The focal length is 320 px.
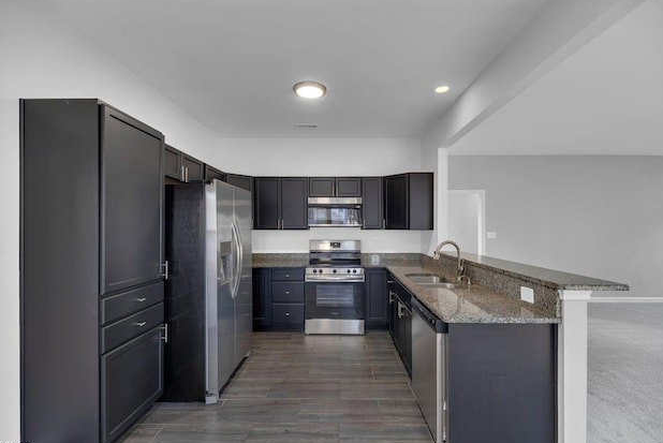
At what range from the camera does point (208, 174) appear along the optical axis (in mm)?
3743

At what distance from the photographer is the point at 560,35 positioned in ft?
5.56

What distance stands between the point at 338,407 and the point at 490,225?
4.54 meters

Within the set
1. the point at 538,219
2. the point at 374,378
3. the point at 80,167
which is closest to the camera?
the point at 80,167

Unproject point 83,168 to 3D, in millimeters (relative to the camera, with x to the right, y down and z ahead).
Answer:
(-1328, -281, 1709)

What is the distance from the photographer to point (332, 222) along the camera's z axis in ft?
15.1

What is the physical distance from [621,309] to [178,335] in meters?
6.54

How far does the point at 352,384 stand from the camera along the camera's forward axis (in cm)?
282

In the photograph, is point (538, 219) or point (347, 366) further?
point (538, 219)

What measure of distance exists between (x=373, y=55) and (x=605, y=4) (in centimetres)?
137

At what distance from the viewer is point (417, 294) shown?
2.34 m

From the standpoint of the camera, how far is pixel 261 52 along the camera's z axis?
2360 mm

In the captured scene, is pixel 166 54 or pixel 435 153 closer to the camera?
pixel 166 54

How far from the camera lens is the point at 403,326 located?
305 centimetres

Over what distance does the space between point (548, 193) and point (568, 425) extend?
5.10m

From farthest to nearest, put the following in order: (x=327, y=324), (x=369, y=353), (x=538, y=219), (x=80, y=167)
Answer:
1. (x=538, y=219)
2. (x=327, y=324)
3. (x=369, y=353)
4. (x=80, y=167)

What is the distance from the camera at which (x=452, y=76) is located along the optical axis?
273 cm

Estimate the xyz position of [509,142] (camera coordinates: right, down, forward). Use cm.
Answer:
(281, -125, 497)

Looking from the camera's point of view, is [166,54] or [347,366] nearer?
[166,54]

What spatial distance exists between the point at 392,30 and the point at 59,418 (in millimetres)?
3010

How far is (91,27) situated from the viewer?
209 cm

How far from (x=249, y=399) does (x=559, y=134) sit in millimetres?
5163

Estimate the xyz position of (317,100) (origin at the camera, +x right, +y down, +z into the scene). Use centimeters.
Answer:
(-15, -126, 330)
